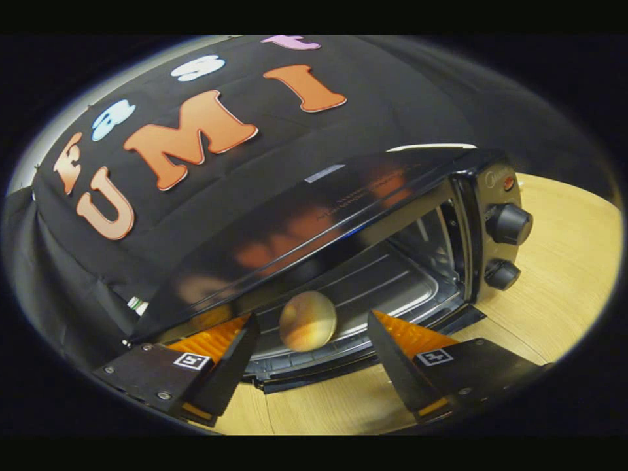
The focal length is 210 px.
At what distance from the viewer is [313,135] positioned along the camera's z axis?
58.8cm

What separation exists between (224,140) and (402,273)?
63.1cm

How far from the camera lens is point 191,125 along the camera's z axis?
0.51 metres

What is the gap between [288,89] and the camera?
508mm

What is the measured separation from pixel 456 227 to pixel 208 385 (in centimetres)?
17.1

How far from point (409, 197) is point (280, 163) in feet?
1.90

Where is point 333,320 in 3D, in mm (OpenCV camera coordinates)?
(20, 94, 192)

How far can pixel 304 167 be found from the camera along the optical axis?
62.9cm

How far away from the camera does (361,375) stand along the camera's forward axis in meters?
0.19

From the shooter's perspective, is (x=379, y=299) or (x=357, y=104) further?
(x=357, y=104)

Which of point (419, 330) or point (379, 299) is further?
point (379, 299)

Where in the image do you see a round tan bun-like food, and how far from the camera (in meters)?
[307,320], 0.185 meters

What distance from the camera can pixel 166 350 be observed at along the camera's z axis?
0.07 meters

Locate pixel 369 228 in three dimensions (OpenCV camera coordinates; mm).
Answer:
(28, -4, 105)

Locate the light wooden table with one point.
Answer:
(568, 261)

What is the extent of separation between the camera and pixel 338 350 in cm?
19.8

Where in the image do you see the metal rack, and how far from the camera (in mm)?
[371,288], 224 mm

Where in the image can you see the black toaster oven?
[345,196]

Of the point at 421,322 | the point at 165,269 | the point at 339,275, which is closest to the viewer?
the point at 421,322

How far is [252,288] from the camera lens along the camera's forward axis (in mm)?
106

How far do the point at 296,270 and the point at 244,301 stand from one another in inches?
1.45
